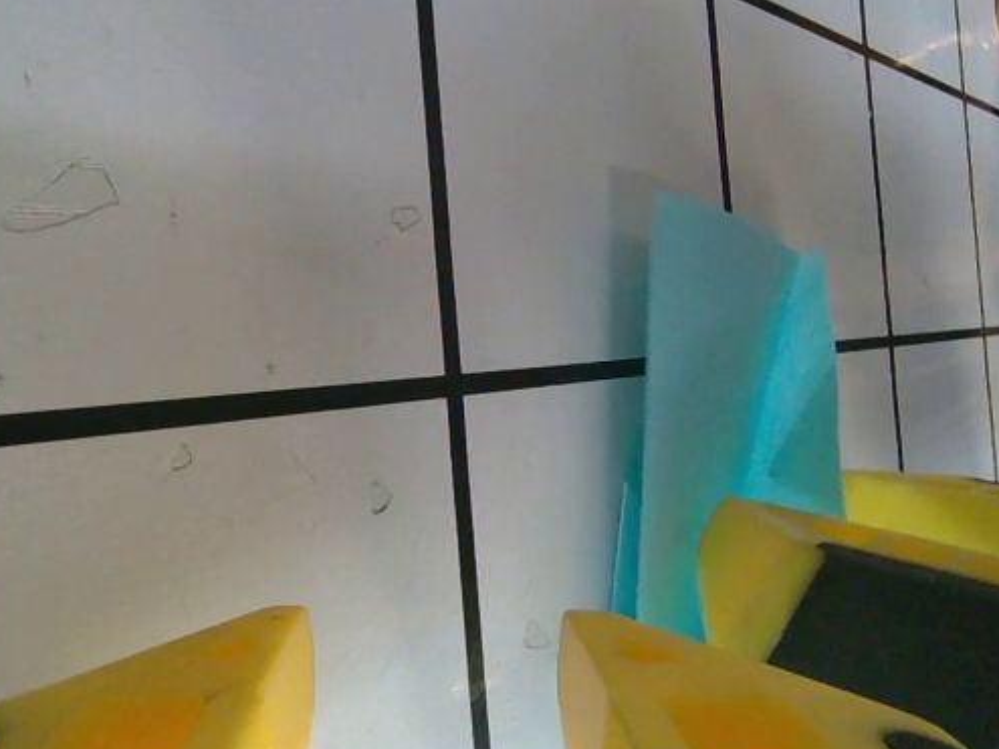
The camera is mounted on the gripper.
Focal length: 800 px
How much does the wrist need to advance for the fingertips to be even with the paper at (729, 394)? around 0.104 meters
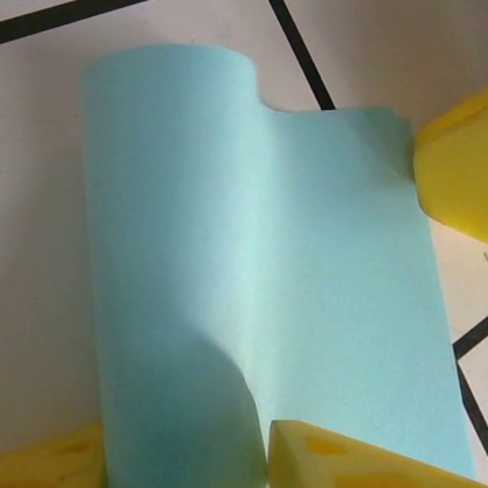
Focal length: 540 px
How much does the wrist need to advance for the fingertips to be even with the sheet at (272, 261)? around 0.028 meters
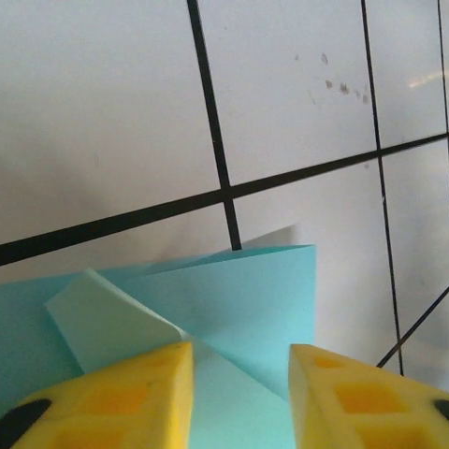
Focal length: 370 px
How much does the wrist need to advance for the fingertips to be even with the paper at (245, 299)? around 0.022 meters
